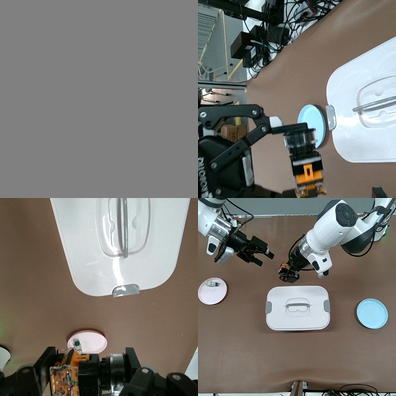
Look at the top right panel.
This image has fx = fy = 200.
Gripper vs the switch located at x=304, y=161 in the camera picture: move up or move down to point straight at it? up
side-to-side offset of the switch located at x=304, y=161 from fingertips
(in inches) Count right as positive. -0.3
Along the approach direction, how far must the gripper still advance to reach the switch located at x=304, y=161 in inches? 1.2
